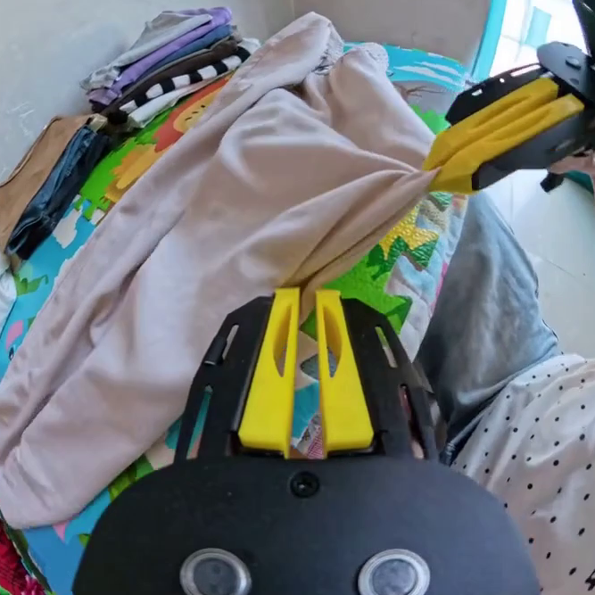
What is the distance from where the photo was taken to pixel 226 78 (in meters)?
0.430

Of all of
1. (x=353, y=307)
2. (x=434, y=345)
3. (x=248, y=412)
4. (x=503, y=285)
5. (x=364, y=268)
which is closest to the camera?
(x=248, y=412)

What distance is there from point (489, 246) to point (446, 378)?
8.96 inches

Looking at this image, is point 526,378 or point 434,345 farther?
point 434,345

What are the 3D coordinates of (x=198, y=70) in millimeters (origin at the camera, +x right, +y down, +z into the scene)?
(-233, -506, 397)

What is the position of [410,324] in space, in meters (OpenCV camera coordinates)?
(0.106, 0.026, 0.221)

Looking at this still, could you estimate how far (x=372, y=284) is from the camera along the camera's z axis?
0.667 feet

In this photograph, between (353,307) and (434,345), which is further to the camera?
(434,345)

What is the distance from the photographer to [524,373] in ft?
0.840

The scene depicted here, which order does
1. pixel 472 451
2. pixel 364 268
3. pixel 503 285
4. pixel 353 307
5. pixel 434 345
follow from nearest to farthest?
pixel 353 307, pixel 364 268, pixel 472 451, pixel 503 285, pixel 434 345

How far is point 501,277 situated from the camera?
30.4 centimetres

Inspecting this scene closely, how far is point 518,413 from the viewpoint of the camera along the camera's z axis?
216 mm

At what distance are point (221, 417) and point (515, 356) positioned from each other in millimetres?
416

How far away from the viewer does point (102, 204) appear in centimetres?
32.5

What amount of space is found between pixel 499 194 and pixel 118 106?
1506mm

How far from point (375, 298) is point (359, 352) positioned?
0.123 metres

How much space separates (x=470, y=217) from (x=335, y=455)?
15.94 inches

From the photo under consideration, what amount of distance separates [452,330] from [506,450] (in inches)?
7.82

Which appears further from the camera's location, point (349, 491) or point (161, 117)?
point (161, 117)

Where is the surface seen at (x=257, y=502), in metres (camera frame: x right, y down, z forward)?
(-0.009, 0.044, 0.044)

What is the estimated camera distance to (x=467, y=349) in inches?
13.08

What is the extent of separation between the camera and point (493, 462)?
0.209 metres

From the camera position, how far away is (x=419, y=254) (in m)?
0.210
